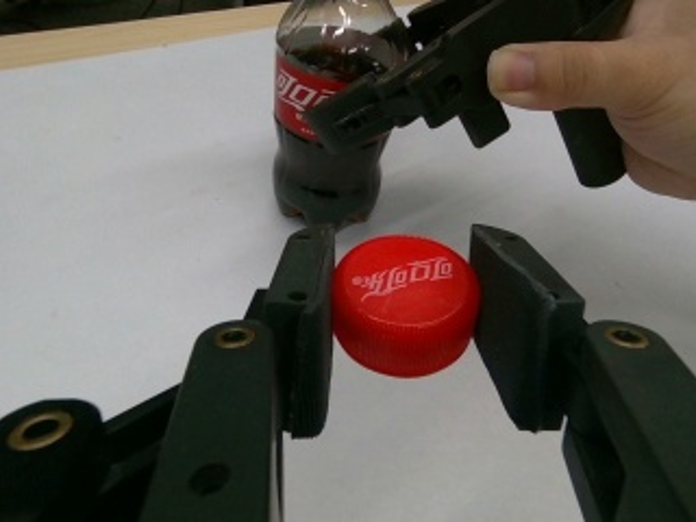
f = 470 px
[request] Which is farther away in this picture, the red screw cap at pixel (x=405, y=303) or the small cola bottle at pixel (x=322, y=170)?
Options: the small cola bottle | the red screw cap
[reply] the small cola bottle
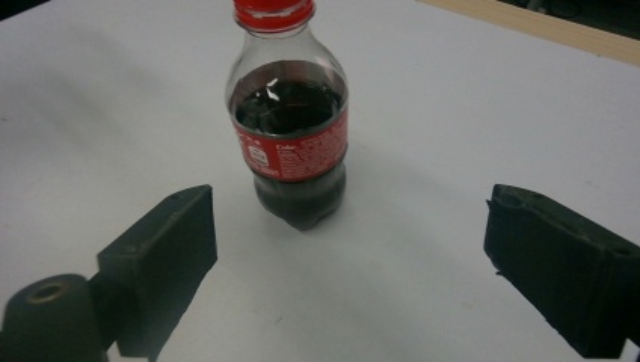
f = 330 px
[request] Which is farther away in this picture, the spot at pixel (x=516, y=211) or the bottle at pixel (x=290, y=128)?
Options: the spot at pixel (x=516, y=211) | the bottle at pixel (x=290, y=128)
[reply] the bottle at pixel (x=290, y=128)
